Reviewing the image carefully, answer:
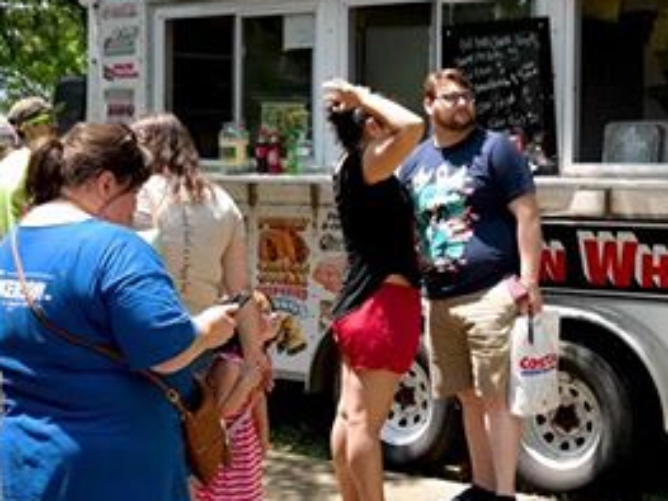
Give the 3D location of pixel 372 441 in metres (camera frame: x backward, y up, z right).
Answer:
(-4.94, -0.74, 0.15)

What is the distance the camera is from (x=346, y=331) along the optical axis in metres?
4.88

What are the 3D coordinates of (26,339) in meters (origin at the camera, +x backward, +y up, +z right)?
(-2.96, -0.20, -0.69)

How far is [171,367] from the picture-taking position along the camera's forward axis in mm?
2904

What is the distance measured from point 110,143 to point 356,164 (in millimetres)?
1859

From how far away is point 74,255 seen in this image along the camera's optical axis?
2.92 meters

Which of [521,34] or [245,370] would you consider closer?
[245,370]

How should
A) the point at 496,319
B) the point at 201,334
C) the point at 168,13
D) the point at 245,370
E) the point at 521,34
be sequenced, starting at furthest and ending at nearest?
the point at 168,13, the point at 521,34, the point at 496,319, the point at 245,370, the point at 201,334

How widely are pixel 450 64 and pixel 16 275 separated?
351 centimetres

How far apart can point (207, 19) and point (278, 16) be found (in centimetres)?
55

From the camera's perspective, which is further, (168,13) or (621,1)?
(168,13)

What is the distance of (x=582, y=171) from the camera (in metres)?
5.72

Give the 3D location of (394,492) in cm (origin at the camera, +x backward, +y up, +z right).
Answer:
(-592, -113, 29)

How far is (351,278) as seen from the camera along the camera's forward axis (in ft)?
16.2

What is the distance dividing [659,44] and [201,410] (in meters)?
3.16

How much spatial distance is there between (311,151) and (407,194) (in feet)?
6.01

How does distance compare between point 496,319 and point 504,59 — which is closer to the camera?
point 496,319

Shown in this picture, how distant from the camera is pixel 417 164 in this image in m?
5.16

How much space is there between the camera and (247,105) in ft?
23.0

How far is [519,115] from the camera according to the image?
5.89 meters

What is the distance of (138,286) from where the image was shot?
2872 millimetres

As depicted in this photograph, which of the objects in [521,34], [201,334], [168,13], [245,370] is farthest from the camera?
[168,13]

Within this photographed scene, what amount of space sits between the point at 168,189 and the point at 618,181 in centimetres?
215
